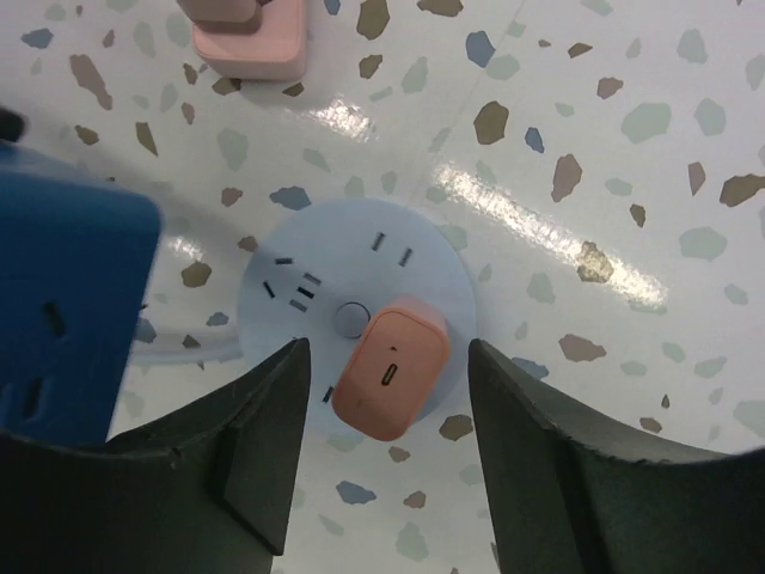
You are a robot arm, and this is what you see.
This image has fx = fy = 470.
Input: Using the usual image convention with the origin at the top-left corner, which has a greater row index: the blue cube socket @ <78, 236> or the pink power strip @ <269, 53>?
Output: the blue cube socket
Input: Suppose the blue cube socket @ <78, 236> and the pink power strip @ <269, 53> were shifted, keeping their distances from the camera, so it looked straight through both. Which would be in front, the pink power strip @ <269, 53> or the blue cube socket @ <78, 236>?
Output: the blue cube socket
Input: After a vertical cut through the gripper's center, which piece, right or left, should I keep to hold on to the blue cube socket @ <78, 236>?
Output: left
